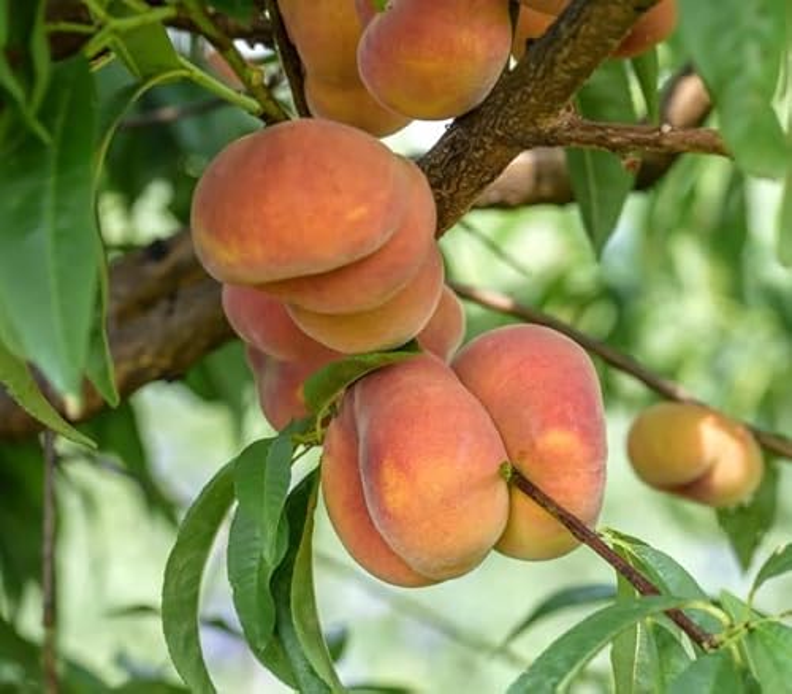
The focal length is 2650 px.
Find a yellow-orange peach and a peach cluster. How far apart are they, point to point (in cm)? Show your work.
Yellow-orange peach: pixel (540, 428), depth ≈ 72.5 cm
Peach cluster: pixel (322, 252), depth ≈ 68.2 cm
Offset in the image plane ≈ 7.5 cm
Depth offset = 72.5 − 68.2 = 4.3 cm
Total distance = √(offset in the image plane² + depth offset²) = √(7.5² + 4.3²) = 8.6 cm
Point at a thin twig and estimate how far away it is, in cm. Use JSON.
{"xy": [610, 558], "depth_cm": 70.7}
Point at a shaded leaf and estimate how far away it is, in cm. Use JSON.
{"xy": [346, 376], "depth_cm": 73.8}
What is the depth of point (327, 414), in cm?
75.5
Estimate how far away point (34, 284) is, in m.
0.59
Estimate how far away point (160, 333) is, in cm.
102.9
